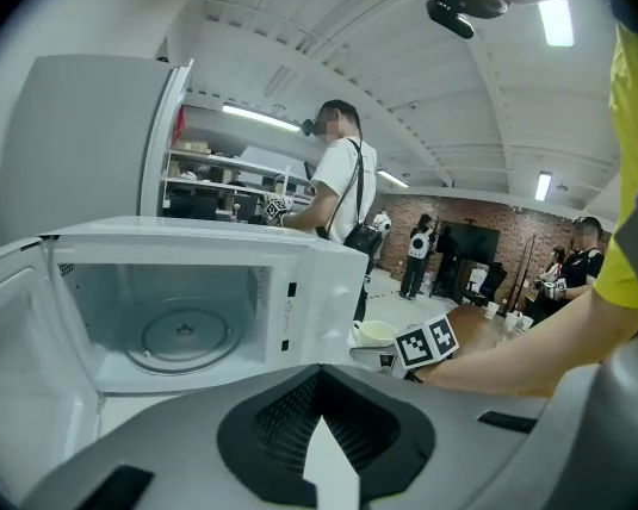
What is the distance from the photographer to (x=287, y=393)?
63 mm

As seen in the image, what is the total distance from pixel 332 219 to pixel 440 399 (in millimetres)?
680

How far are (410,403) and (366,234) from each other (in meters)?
0.694

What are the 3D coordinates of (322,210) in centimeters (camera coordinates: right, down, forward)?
(1.3, -16.4, 65.4)

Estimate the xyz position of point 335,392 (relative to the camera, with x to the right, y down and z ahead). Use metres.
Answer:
(0.008, 0.070, 0.076)

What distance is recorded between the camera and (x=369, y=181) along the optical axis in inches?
28.86

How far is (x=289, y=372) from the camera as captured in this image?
82 mm

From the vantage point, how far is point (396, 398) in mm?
56

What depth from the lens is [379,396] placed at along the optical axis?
59 millimetres

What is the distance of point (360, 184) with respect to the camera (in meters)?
0.689

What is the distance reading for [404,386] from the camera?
0.214 ft

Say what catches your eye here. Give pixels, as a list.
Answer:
- cup (377,333)

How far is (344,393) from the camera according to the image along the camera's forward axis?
71 mm

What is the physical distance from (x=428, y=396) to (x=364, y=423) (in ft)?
0.099
